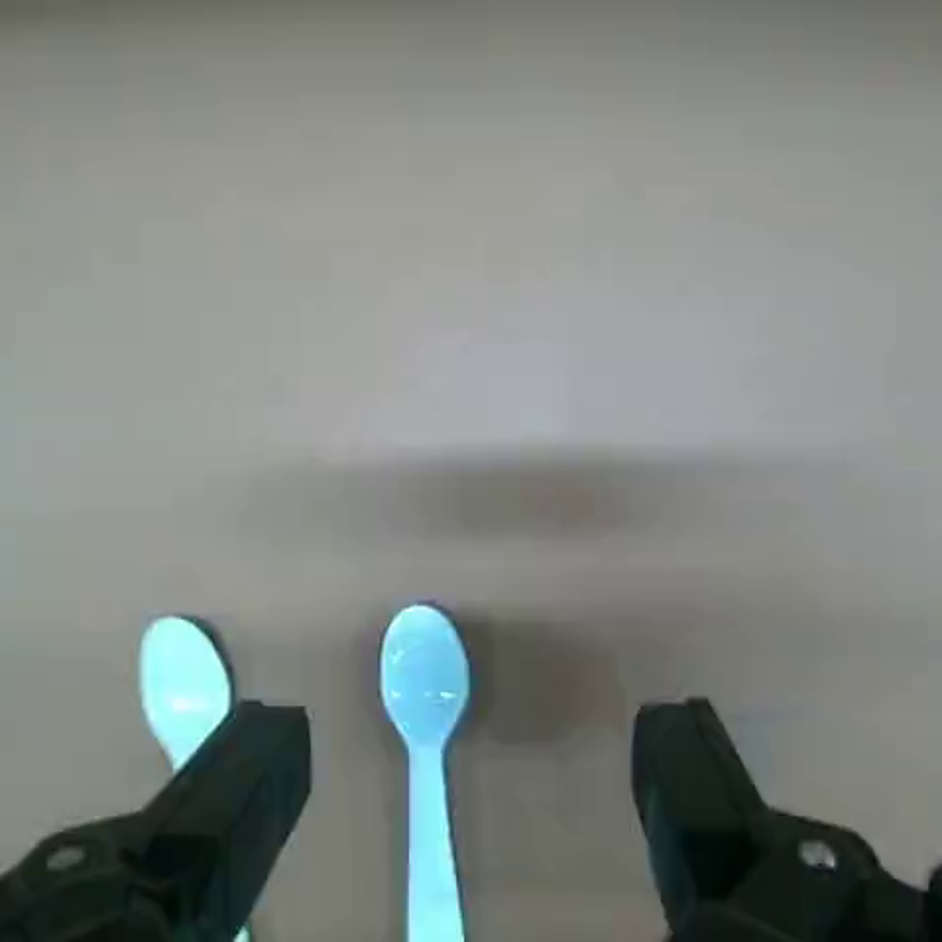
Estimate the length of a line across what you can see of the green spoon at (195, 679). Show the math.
Physical span ≈ 3.7 cm
Endpoints: (142, 706), (229, 663)
Span in pixels = √((229 − 142)² + (706 − 663)²) = 97 px
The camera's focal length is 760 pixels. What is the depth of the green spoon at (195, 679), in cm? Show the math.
Depth = focal length × physical span / span in pixels = 760 × 3.7 / 97 = 29.0 cm
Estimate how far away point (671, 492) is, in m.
0.28
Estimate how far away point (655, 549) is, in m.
0.28
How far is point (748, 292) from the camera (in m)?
0.28
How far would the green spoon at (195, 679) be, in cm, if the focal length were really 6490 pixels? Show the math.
Depth = focal length × physical span / span in pixels = 6490 × 3.7 / 97 = 247.6 cm
